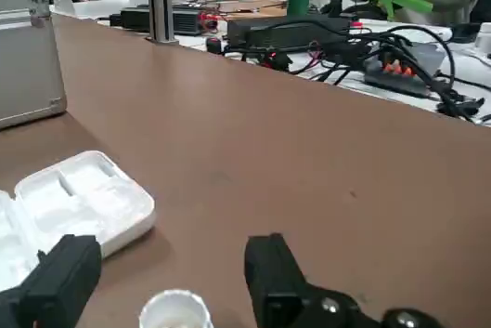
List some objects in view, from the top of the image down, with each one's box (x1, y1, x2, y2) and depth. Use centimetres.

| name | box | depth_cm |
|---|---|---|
| black power supply box | [110, 7, 205, 35] | 91.0 |
| black power supply box | [227, 14, 351, 49] | 70.3 |

